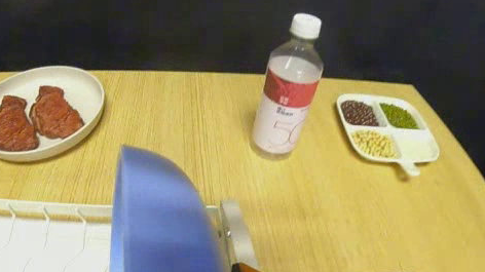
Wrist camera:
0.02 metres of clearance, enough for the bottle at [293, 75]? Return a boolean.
False
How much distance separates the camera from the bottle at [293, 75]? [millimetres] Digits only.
311
